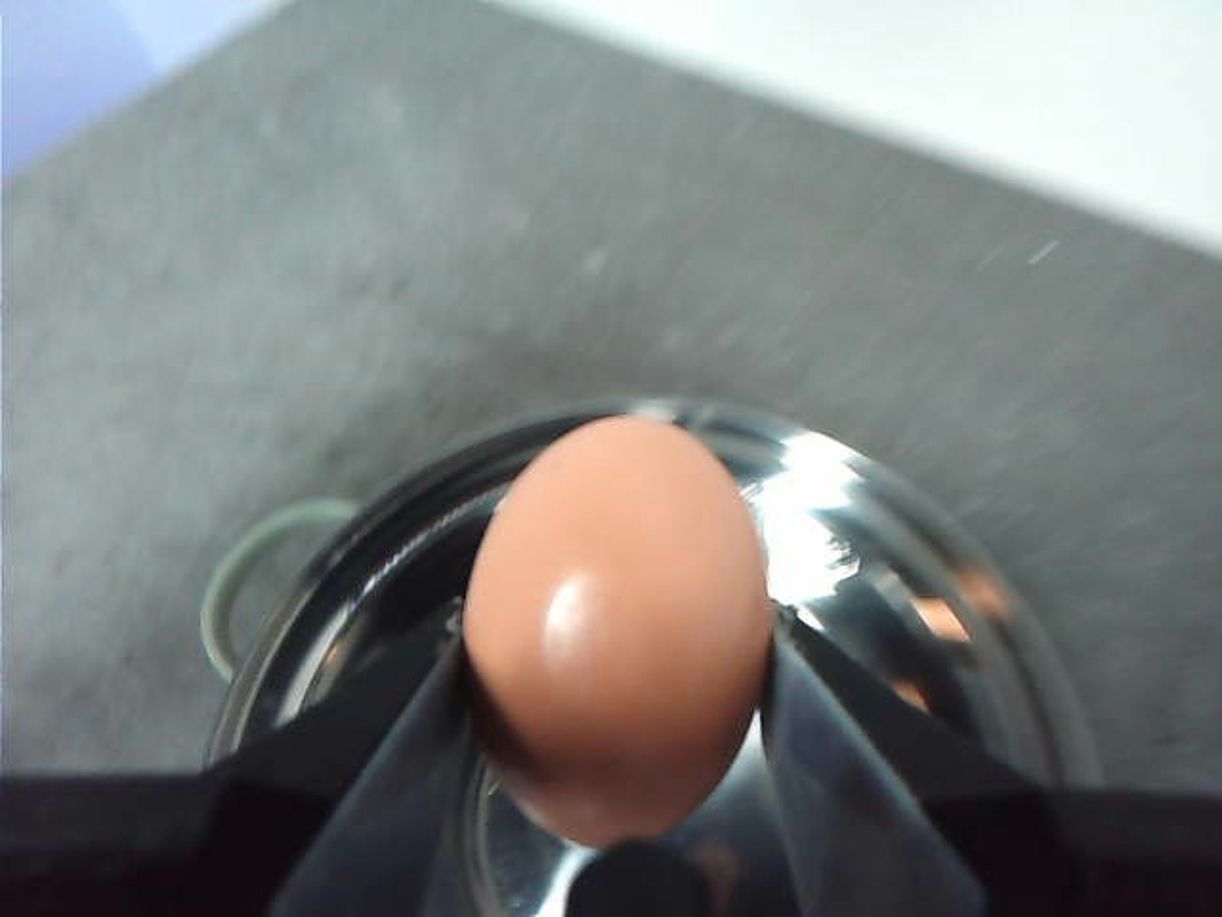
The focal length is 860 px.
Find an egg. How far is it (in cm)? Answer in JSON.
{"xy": [615, 621], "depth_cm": 10.1}
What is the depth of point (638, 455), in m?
0.12
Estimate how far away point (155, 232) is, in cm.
56.9
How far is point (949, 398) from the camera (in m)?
0.43
